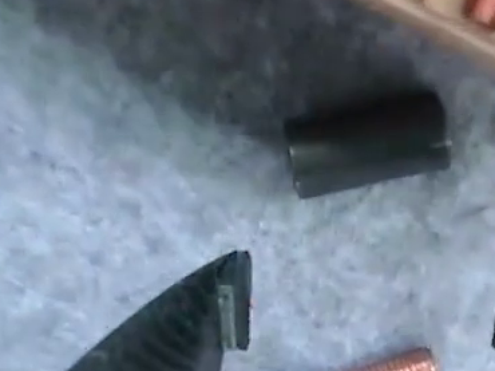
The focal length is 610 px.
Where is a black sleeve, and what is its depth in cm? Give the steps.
Position in the image: (365, 143)
Opposite edges: (288, 157), (445, 123)
Apparent size = sqrt((445 - 288)^2 + (157 - 123)^2) = 161 px
Real size: about 3.4 cm
Distance from the camera = focal length * real size / apparent size = 610 * 3.4 / 161 = 12.9 cm
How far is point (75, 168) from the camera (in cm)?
14.5
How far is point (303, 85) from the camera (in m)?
0.14
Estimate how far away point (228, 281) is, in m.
0.11
